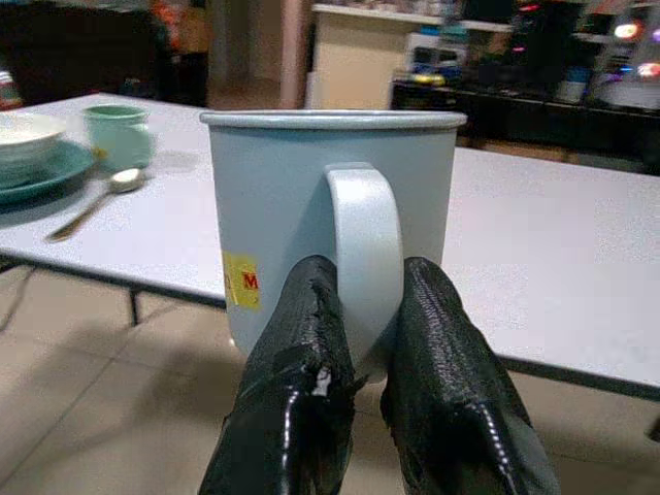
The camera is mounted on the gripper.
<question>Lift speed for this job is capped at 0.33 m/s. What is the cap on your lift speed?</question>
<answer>0.33 m/s</answer>
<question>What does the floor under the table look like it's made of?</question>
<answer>It looks like it's made of pale, glossy tiles.</answer>
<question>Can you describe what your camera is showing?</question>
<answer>Two black gripper fingers are holding a pale mug by its handle in front of a white table with a bowl, a plate, a spoon and a green mug on it.</answer>
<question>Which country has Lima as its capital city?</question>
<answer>Lima is the capital of Peru.</answer>
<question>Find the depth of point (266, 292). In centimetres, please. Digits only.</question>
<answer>11.4</answer>
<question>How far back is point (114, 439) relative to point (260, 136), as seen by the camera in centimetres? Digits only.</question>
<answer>82.6</answer>
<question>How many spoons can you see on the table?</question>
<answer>One spoon</answer>
